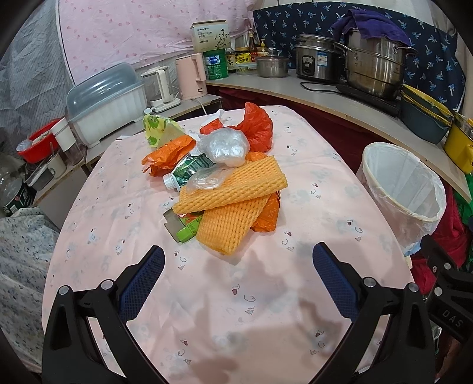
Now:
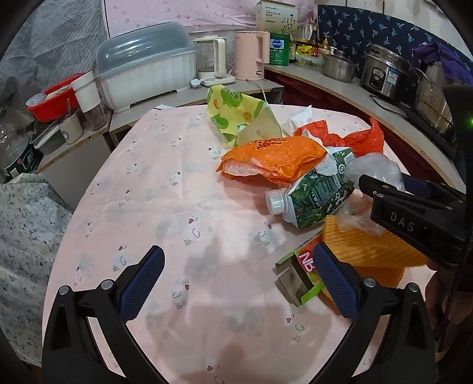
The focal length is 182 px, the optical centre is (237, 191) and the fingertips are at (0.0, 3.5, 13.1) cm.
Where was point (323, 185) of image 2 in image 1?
[199, 162]
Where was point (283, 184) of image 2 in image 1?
[170, 168]
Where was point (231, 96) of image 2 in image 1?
[152, 121]
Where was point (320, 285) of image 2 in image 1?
[191, 226]
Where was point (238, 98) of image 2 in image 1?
[155, 121]
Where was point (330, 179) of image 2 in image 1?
[204, 158]
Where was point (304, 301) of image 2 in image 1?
[181, 238]
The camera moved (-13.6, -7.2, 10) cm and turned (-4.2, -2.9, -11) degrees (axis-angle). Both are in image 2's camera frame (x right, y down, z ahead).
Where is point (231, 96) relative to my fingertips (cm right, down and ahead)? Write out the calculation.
Match in image 1: (152, 121)
Lens distortion: too large to triangulate
Depth by eye ≈ 27.5 cm
Right of the camera ≈ -1.0 cm
Down from the camera ≈ -16.0 cm
Offset = (right, down, depth) − fingertips = (-1.0, -16.0, 27.5) − (0.0, 3.5, 13.1) = (-1.0, -19.5, 14.4) cm
Would closing now pinch that exact spot? no
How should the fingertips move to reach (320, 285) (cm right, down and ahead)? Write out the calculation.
Match in image 1: (191, 226)
Lens distortion: too large to triangulate
Depth by eye ≈ 14.6 cm
Right of the camera ≈ 8.1 cm
Down from the camera ≈ 9.1 cm
Offset = (right, down, depth) − fingertips = (8.1, 9.1, 14.6) − (0.0, 3.5, 13.1) = (8.1, 5.6, 1.5) cm
Would closing now pinch that exact spot? no
